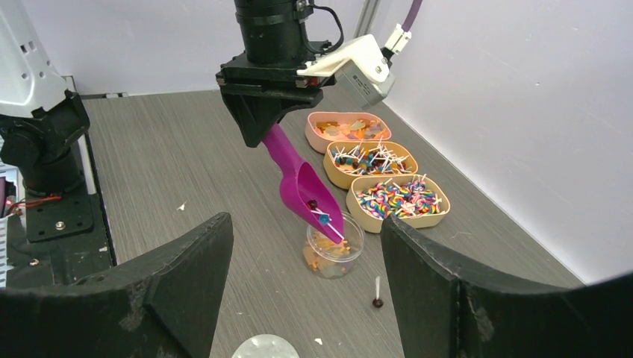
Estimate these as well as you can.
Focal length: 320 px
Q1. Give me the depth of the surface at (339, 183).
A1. 603 mm

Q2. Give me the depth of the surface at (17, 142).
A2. 361 mm

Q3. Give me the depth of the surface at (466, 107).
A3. 737 mm

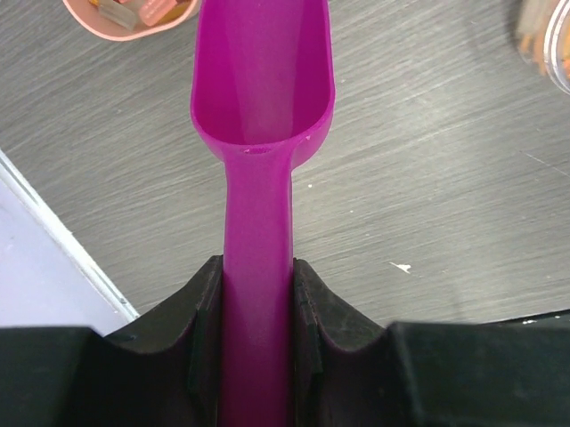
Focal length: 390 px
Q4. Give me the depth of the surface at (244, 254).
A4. 115 mm

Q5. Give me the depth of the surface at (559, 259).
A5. 359 mm

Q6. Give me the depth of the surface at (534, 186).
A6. 325 mm

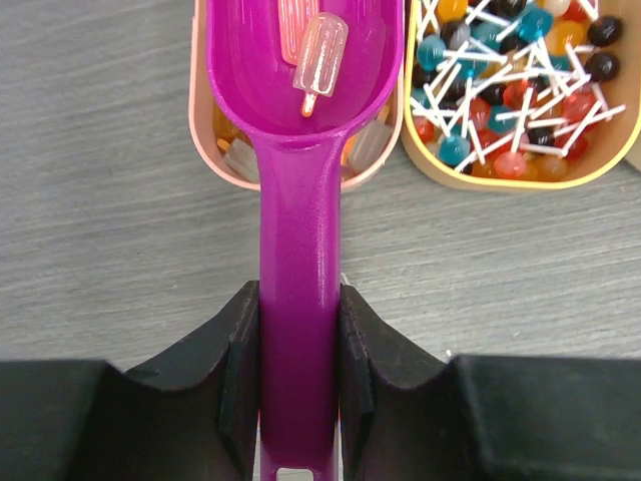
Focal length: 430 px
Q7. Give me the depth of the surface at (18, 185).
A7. 260 mm

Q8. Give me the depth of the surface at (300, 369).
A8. 119 mm

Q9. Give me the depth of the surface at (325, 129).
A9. 136 mm

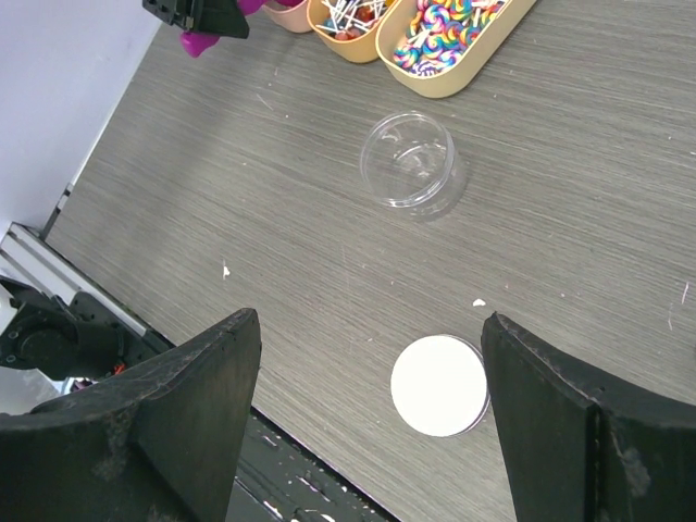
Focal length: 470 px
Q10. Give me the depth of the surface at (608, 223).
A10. 365 mm

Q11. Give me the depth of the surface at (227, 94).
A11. 596 mm

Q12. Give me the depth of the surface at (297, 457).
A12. 436 mm

